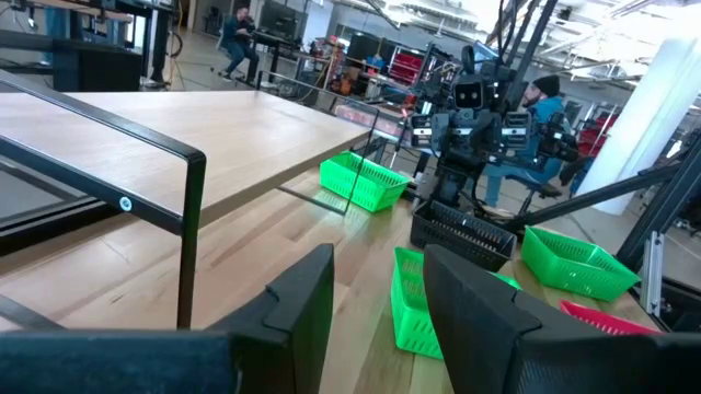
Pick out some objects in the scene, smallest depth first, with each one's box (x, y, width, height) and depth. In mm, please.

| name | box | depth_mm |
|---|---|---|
| black metal frame | [0, 70, 206, 258] | 173 |
| black metal frame | [0, 296, 65, 35] | 261 |
| black metal frame | [0, 196, 120, 61] | 325 |
| green plastic basket | [391, 247, 129, 112] | 333 |
| green plastic basket | [521, 228, 119, 73] | 552 |
| black plastic basket | [411, 201, 106, 72] | 619 |
| black metal frame | [502, 139, 199, 132] | 621 |
| green plastic basket | [320, 152, 90, 60] | 632 |
| computer monitor | [260, 1, 47, 39] | 3167 |

